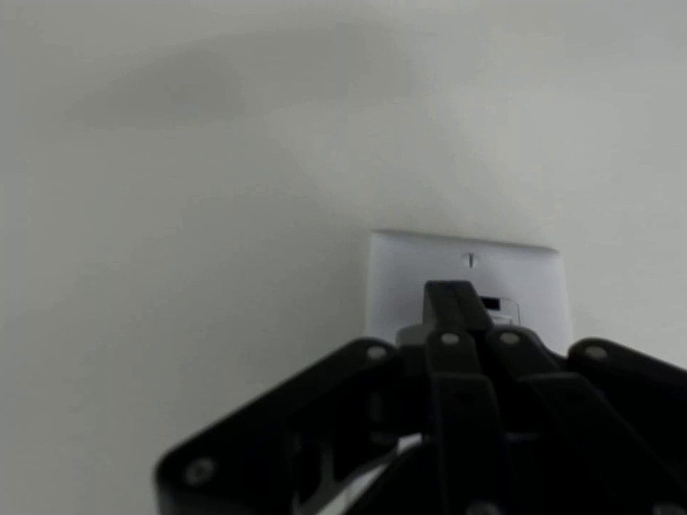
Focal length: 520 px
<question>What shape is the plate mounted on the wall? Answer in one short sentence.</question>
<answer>The plate is rectangular.</answer>
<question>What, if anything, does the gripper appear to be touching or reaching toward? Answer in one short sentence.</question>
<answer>It is at the white plate on the wall, with its fingertips over the middle of it.</answer>
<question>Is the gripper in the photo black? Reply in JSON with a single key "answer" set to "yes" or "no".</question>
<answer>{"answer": "yes"}</answer>
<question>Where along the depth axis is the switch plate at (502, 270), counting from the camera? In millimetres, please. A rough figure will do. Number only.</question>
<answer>202</answer>
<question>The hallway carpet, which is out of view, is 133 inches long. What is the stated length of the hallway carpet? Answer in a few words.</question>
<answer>133 inches</answer>
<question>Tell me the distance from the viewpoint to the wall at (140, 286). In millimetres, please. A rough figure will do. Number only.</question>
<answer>223</answer>
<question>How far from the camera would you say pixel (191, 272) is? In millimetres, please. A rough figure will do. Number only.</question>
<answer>221</answer>
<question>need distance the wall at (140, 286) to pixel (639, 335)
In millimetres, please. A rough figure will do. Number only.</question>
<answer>204</answer>
